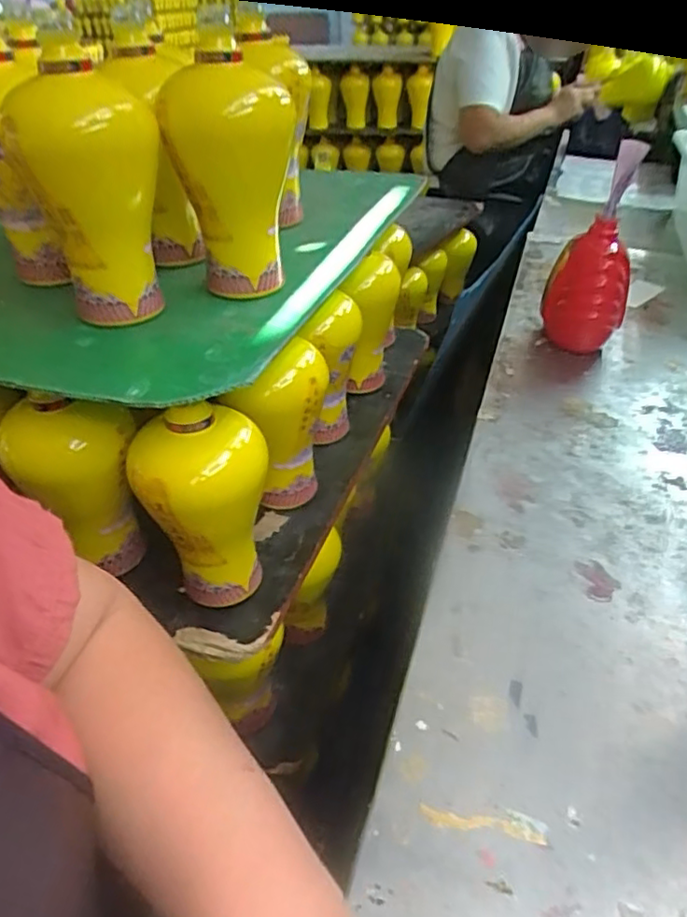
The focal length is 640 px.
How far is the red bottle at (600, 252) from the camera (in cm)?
70.9
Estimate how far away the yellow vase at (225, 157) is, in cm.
47.8
